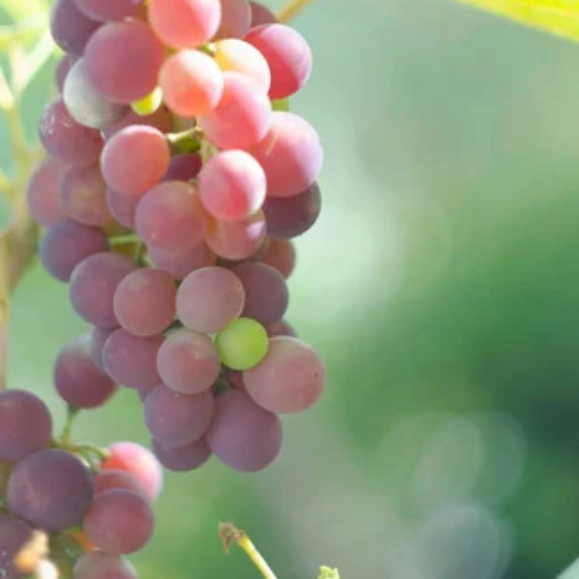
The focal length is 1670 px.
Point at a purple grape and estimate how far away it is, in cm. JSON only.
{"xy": [51, 489], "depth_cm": 30.6}
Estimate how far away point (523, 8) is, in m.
0.35
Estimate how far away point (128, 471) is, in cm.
33.0
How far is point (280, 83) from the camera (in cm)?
29.5
